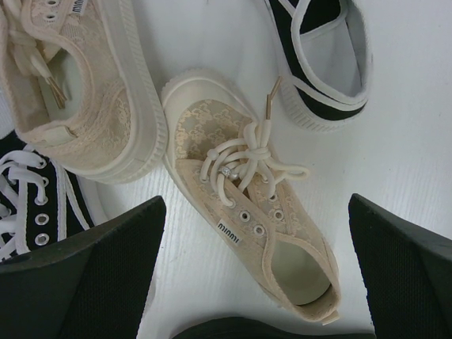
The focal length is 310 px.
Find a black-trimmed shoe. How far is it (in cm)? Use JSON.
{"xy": [317, 18], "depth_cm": 27.2}
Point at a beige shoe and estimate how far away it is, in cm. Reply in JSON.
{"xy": [220, 161], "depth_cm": 25.4}
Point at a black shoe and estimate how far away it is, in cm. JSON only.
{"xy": [229, 333], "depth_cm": 30.0}
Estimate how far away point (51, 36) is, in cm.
19.3
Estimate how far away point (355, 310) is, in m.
0.342
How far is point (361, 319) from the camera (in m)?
0.343
